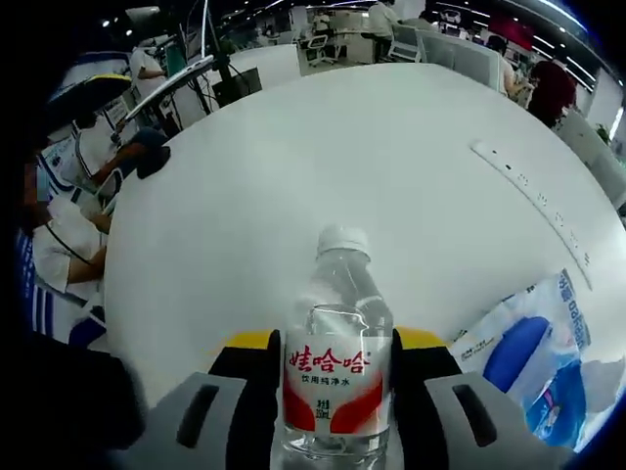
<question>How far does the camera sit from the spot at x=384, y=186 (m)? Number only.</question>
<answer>0.199</answer>
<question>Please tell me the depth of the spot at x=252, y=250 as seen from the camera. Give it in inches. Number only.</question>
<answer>6.8</answer>
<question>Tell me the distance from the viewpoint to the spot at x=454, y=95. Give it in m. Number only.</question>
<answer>0.353</answer>
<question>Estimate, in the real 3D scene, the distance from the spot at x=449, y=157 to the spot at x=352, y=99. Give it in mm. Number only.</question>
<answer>212</answer>
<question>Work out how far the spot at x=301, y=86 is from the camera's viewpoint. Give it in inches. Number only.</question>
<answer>15.1</answer>
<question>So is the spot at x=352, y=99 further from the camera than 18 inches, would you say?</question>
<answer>nope</answer>
